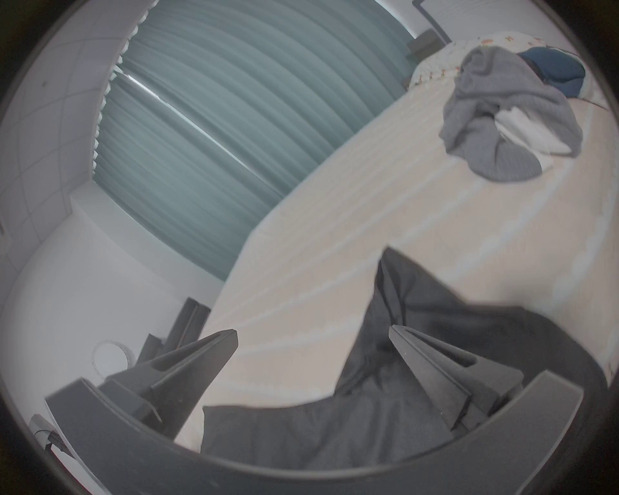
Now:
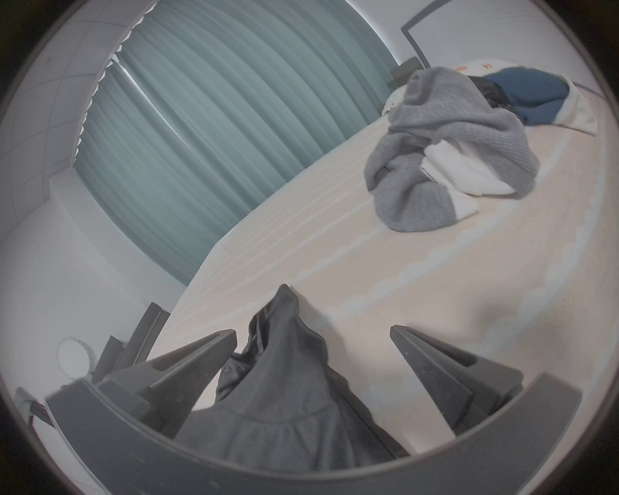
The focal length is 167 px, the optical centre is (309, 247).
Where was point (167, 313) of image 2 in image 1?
[206, 307]
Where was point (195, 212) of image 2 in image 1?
[225, 205]
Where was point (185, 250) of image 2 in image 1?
[217, 244]
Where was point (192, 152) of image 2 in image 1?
[216, 145]
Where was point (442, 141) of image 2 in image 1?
[514, 108]
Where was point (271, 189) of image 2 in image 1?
[305, 171]
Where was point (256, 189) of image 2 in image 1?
[289, 175]
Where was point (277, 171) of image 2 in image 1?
[307, 154]
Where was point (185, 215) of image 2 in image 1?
[215, 209]
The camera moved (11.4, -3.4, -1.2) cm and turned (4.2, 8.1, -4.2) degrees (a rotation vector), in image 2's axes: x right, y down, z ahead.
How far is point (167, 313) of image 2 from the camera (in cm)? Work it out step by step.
Match in image 1: (206, 307)
Lens distortion: too large to triangulate
Depth by eye ≈ 161.8 cm
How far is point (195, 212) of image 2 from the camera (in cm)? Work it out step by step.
Match in image 1: (225, 205)
Lens distortion: too large to triangulate
Depth by eye ≈ 143.3 cm
